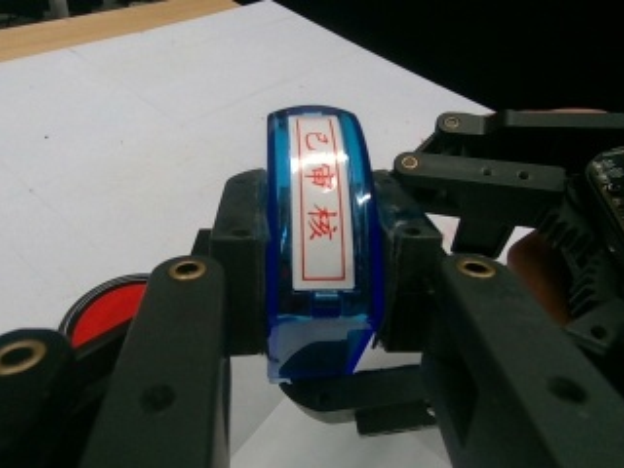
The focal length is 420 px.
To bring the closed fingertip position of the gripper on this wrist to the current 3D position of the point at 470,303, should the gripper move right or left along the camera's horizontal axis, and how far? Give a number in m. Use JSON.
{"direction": "right", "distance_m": 0.028}

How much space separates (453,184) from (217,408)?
4.10 inches

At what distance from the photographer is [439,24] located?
0.615m

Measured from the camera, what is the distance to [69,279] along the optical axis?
0.692 feet

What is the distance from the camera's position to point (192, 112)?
1.110ft

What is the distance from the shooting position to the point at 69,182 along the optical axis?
0.842 feet

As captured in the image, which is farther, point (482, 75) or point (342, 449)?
point (482, 75)

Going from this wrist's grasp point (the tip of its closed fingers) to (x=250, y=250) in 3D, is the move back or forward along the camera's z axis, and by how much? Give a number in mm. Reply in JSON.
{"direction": "back", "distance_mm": 26}

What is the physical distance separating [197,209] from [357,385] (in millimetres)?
188

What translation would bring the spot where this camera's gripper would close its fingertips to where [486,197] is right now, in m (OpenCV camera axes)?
(0.055, -0.007, 0.026)

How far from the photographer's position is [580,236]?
0.126 meters

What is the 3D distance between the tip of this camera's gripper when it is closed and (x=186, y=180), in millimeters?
196

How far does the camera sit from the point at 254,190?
101 mm

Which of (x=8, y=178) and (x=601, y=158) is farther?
(x=8, y=178)

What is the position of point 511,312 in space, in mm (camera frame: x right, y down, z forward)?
(31, 12, 68)

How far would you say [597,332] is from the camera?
0.353 ft

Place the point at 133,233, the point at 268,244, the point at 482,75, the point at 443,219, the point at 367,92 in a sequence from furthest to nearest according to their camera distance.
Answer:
the point at 482,75, the point at 367,92, the point at 443,219, the point at 133,233, the point at 268,244

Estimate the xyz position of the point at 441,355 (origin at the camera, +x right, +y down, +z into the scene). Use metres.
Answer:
(0.025, 0.023, 0.082)

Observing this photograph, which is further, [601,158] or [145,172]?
[145,172]

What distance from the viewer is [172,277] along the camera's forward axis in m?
0.074

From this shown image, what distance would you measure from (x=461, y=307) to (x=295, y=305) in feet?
0.107

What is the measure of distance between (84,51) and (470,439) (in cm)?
42.5

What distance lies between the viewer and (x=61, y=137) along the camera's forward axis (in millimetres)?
283

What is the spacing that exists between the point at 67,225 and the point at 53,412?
0.212 metres

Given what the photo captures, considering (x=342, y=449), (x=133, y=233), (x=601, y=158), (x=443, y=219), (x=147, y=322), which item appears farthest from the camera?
(x=443, y=219)

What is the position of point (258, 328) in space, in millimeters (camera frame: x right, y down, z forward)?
(-11, 20, 87)
